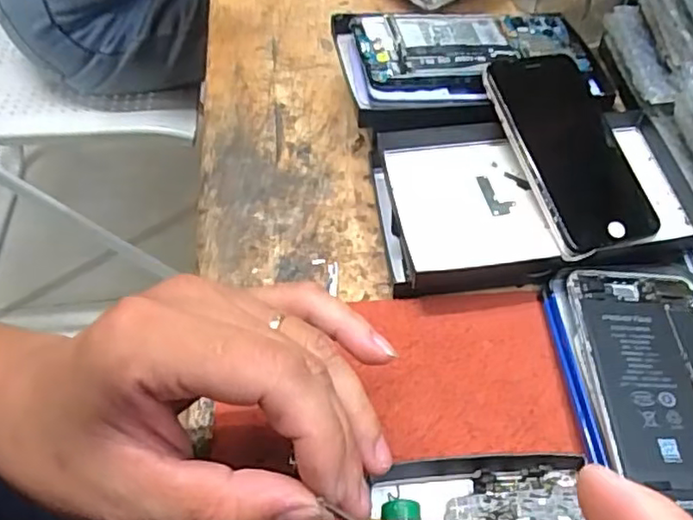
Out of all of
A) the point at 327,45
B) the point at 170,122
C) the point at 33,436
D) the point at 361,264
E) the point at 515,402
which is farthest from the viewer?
the point at 170,122

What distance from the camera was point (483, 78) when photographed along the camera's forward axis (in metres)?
0.39

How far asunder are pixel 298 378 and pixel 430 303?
0.17 m

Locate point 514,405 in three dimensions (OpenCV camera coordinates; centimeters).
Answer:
(8.5, 7.4, 30.8)

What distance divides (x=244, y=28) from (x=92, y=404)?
0.36 metres

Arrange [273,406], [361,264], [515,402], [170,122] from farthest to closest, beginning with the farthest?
[170,122], [361,264], [515,402], [273,406]

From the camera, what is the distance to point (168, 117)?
0.87 metres

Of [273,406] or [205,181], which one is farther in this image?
[205,181]

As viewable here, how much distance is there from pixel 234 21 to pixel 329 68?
0.09 m

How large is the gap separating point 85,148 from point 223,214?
108.8 cm

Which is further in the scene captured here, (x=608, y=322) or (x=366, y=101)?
(x=366, y=101)

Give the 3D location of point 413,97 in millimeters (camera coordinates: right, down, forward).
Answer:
(43, -100, 394)

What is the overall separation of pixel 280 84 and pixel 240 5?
96mm

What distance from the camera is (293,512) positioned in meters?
0.19

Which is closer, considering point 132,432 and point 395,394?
point 132,432

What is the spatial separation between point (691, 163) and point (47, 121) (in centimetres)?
77.0

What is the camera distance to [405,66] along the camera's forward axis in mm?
397

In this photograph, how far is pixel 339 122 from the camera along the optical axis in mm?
436

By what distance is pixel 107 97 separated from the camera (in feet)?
2.87

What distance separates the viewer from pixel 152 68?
2.712 feet

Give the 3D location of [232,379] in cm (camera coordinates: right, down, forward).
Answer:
(-3.2, 3.5, 19.1)

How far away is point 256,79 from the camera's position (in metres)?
0.46

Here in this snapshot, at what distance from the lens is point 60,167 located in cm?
135.7
